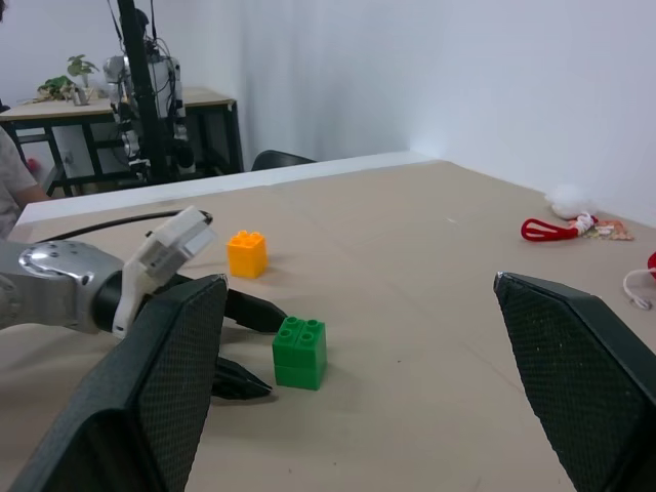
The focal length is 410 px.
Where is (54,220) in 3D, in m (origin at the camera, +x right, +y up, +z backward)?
(-0.408, 0.037, -0.608)

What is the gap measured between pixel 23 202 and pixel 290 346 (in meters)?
1.17

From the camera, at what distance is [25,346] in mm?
328

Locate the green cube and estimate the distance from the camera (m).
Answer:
[299,354], 0.271 m

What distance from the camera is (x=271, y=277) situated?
424 mm

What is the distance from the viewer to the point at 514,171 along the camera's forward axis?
26.97 inches

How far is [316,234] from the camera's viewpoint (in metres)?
0.52

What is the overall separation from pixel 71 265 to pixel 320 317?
19.6cm

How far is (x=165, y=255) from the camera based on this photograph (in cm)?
25.4

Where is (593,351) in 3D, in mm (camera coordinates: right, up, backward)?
(44, -17, -66)

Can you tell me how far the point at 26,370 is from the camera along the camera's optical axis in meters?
0.30

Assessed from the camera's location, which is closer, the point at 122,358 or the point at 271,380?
the point at 122,358

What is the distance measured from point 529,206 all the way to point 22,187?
1.23 meters

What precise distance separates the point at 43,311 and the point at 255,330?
152mm

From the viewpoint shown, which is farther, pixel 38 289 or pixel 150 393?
pixel 38 289

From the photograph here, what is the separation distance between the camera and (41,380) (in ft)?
0.96

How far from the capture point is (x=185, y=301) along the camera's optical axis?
0.08 meters

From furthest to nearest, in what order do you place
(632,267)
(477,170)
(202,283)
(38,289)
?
(477,170) → (632,267) → (38,289) → (202,283)
